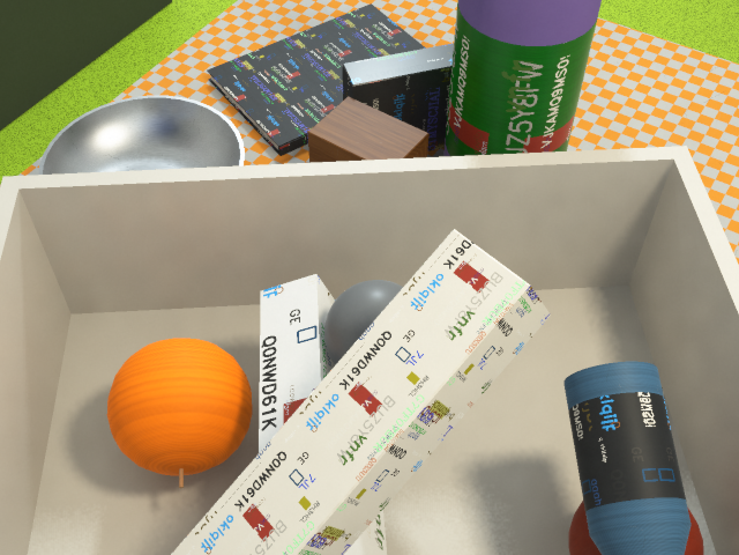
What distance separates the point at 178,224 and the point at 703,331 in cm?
30.9

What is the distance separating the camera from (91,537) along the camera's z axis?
0.496m

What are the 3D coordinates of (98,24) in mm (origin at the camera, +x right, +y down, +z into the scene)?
(-637, -593, 2093)

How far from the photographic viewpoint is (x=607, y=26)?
81.1 centimetres

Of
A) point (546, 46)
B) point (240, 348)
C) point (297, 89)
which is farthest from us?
point (297, 89)

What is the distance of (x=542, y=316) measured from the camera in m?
0.385

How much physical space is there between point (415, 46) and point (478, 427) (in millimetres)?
373

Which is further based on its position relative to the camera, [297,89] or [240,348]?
[297,89]

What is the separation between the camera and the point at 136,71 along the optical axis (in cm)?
210.9

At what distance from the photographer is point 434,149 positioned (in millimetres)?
703

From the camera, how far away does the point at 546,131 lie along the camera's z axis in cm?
58.9

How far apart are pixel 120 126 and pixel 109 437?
266mm

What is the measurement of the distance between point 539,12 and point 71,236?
308 mm

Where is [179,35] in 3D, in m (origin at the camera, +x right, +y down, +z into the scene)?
(-0.470, -0.598, 2.200)

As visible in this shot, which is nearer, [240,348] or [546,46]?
[546,46]

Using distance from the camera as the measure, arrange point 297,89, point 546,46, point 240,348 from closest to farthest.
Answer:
1. point 546,46
2. point 240,348
3. point 297,89

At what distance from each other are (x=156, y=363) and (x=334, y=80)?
13.82 inches

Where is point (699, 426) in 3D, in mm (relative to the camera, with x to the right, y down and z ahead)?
(187, 84, 506)

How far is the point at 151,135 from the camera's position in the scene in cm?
69.6

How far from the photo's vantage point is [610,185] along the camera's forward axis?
536 mm

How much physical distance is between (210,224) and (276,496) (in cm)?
21.6

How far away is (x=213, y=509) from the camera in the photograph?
0.381m
